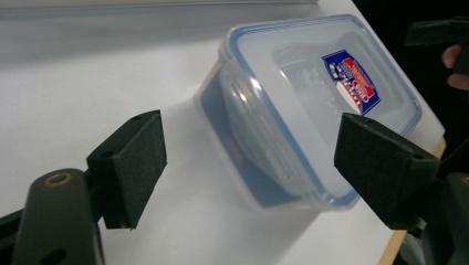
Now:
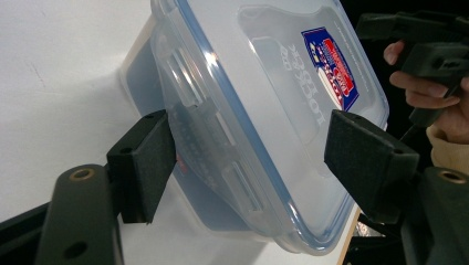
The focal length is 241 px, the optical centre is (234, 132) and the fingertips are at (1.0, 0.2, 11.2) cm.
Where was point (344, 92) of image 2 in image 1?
[363, 98]
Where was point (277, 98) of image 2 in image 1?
[301, 105]
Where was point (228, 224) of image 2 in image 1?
[275, 198]
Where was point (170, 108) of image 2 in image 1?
[231, 117]
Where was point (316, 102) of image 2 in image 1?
[335, 106]
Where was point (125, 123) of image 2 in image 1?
[200, 130]
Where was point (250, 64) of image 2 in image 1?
[282, 85]
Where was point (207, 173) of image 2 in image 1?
[257, 158]
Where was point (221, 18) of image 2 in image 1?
[263, 57]
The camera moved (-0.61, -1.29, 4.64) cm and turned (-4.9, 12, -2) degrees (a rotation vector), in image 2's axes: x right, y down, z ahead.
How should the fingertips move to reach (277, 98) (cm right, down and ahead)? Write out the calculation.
In image 1: (301, 105)
Lens distortion: small, but the parallax is too slight for a reliable depth
Depth by eye ≈ 10.1 cm
Right of the camera = (x - centre x) * depth / focal length = (277 - 234) * 10.1 / 241 = 1.8 cm
Down from the camera = (y - centre y) * depth / focal length = (98 - 132) * 10.1 / 241 = -1.4 cm
From the fingertips = (right, down, depth) - fingertips = (1.8, -1.4, 10.1) - (1.0, 0.2, 11.2) = (0.8, -1.6, -1.1) cm
Between the fingers? no
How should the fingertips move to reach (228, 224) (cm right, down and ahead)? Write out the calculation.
In image 1: (275, 198)
Lens distortion: small
Without the rotation = (275, 198) rotated by (4.9, -12, 2) degrees = (222, 176)
Parallax in y = 176 - 224 = -48 px
Pixels from centre = 176 - 132 = 44 px
Depth = (focal length * move down - pixels from centre * move ahead) / parallax = (241 * (-1.29) - 44 * 4.64) / (-48) = (-310.89 - 204.16) / (-48) = -515.05 / (-48) = 10.7 cm
Right of the camera = (x - centre x) * depth / focal length = (228 - 234) * 10.7 / 241 = -0.3 cm
Down from the camera = (y - centre y) * depth / focal length = (224 - 132) * 10.7 / 241 = 4.1 cm
From the fingertips = (right, down, depth) - fingertips = (-0.3, 4.1, 10.7) - (1.0, 0.2, 11.2) = (-1.3, 3.9, -0.5) cm
Between the fingers? no
